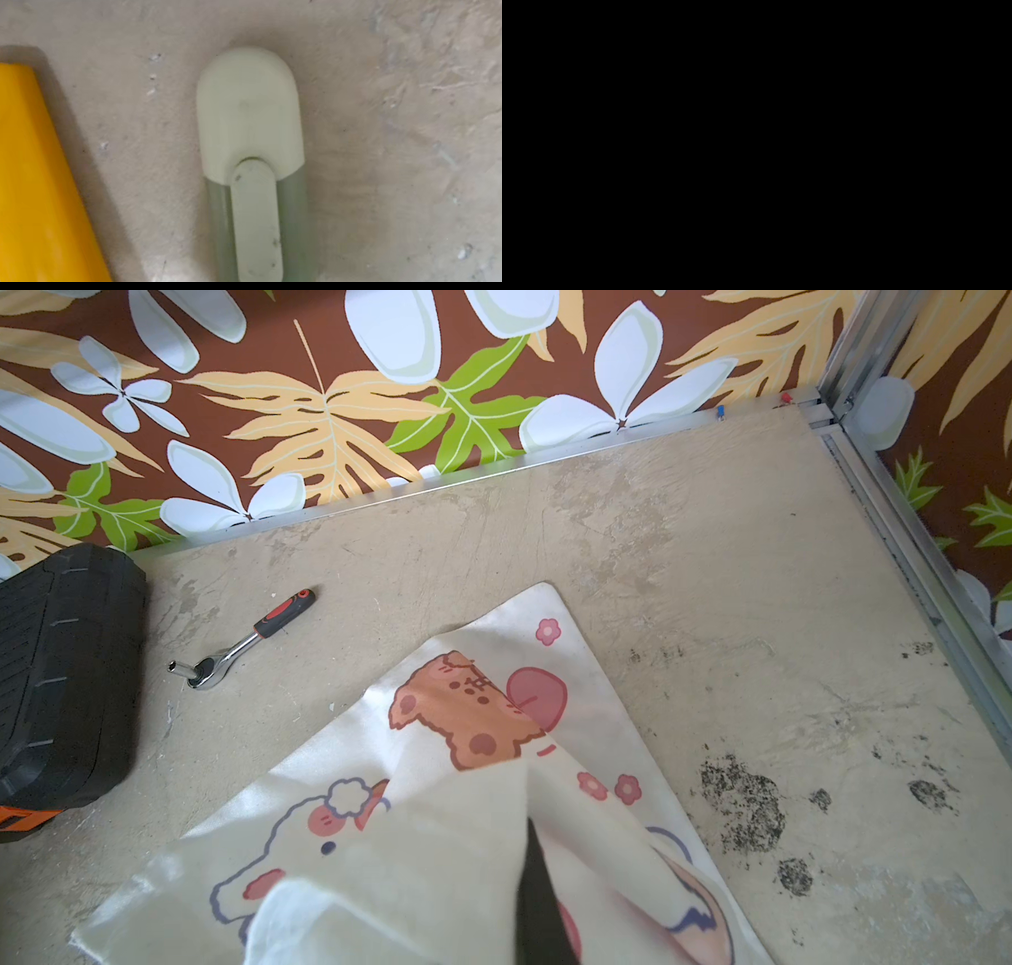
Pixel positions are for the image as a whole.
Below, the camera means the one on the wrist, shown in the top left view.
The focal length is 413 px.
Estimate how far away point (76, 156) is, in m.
0.122
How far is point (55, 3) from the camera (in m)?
0.120
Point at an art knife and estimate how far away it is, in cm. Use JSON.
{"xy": [257, 210], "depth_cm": 10.5}
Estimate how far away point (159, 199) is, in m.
0.122
